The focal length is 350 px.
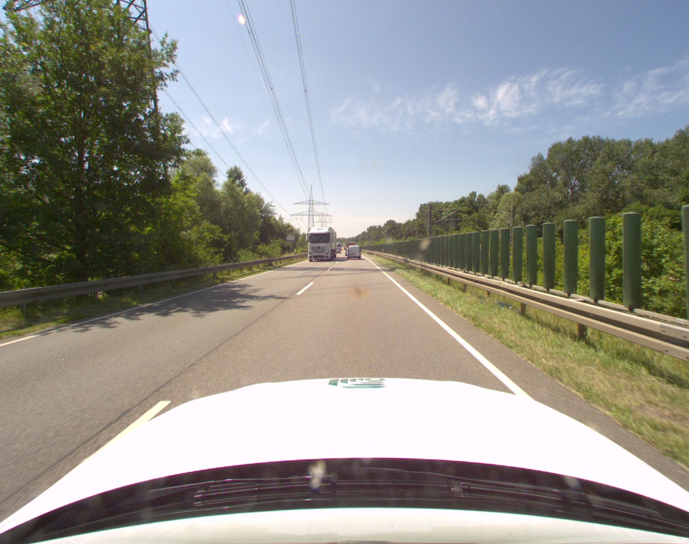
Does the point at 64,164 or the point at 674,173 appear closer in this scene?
the point at 64,164

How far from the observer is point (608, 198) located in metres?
51.3

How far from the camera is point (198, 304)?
32.8ft

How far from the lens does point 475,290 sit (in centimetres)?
1049

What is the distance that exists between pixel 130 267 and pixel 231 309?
7.02 metres

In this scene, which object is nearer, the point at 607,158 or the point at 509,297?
the point at 509,297

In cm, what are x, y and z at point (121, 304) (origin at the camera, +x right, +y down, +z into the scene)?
(-609, 86, 981)

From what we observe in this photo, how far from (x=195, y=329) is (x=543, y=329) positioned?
20.7ft

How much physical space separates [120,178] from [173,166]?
258cm

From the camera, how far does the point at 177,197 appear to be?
1815 cm

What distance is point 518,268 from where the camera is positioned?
25.1ft

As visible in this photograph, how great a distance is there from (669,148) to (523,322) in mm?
58955

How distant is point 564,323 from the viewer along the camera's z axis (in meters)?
5.84

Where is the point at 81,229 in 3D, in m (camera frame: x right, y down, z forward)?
(-9.03, -1.46, 12.16)

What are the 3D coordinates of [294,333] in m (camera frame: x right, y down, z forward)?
(-0.88, 1.07, 6.31)

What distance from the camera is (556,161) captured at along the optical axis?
59.9 m

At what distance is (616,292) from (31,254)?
59.6ft

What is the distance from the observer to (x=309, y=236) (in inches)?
1603

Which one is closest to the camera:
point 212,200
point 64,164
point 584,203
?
point 64,164

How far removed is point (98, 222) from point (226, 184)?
32.7 meters

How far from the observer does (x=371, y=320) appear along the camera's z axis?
737 centimetres

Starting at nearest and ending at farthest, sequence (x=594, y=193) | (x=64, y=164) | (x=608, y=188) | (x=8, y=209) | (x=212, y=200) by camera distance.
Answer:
(x=8, y=209) < (x=64, y=164) < (x=212, y=200) < (x=608, y=188) < (x=594, y=193)

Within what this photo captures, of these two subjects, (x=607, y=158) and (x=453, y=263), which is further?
(x=607, y=158)
